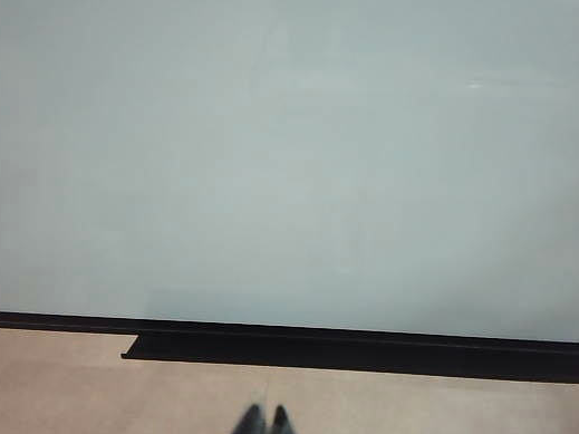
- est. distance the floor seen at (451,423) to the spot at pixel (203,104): 39.6 centimeters
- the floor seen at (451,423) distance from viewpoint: 49.0 centimeters
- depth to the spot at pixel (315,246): 55.9 centimeters
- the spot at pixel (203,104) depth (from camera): 50.0 centimeters
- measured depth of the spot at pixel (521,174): 49.9 centimeters
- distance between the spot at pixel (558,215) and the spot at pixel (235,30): 37.1 centimeters
